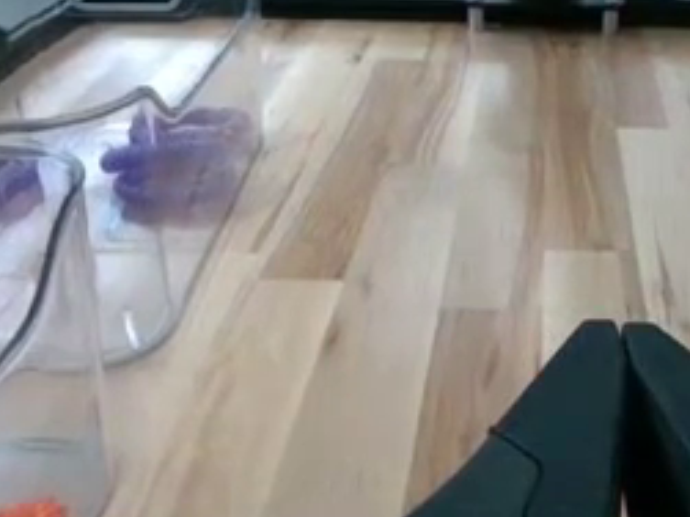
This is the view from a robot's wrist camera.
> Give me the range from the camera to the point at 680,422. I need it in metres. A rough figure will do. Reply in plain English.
0.07 meters.
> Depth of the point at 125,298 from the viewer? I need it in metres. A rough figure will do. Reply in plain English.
About 0.40 meters.
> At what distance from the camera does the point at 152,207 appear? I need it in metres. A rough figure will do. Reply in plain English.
Estimated at 0.41 meters.
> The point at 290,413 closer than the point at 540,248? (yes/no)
yes
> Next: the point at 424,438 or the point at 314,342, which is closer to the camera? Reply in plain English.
Looks like the point at 424,438.
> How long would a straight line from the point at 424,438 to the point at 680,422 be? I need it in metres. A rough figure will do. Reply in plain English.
Best guess: 0.24 meters.
